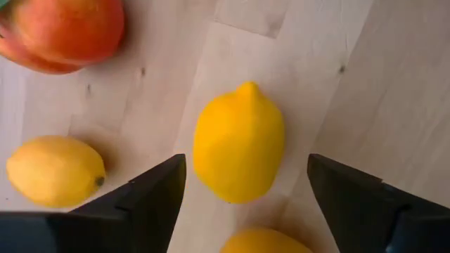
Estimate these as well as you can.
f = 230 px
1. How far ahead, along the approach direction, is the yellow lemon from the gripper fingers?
11 mm
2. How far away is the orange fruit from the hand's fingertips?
123 mm
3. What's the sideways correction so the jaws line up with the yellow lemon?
4 mm to the left
